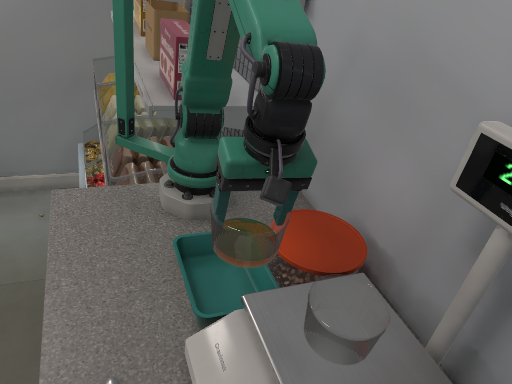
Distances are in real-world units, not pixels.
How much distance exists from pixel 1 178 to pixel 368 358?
243.6 centimetres

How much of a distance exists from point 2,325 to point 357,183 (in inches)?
62.10

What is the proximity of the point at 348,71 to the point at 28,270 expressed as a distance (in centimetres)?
176.2

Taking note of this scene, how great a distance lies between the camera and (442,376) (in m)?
0.54

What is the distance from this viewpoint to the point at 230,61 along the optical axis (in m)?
0.75

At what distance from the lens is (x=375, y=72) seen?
787 mm

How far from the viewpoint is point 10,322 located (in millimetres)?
1650

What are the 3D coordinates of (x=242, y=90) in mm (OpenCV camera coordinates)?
(-40, -303, 1191)

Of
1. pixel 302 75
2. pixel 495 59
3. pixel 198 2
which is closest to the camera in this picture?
pixel 302 75

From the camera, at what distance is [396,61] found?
73.2 cm

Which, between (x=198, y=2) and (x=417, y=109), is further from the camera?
(x=417, y=109)

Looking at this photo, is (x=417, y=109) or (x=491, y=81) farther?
(x=417, y=109)

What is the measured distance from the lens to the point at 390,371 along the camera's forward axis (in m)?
0.53

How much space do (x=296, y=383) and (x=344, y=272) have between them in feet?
0.84

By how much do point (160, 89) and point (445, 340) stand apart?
89.7cm

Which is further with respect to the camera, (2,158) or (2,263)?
(2,158)

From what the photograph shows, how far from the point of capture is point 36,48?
2.04m

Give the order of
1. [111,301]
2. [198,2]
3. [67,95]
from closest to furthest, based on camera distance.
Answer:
[198,2]
[111,301]
[67,95]

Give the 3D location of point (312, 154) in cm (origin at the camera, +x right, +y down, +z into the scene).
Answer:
(6.7, -4.5, 47.4)

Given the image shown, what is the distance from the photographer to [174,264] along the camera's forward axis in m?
0.79

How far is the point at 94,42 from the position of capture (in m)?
2.12

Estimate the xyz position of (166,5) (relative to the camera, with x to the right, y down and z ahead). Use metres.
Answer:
(-0.315, -0.655, 1.403)

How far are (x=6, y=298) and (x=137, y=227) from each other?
1270 millimetres
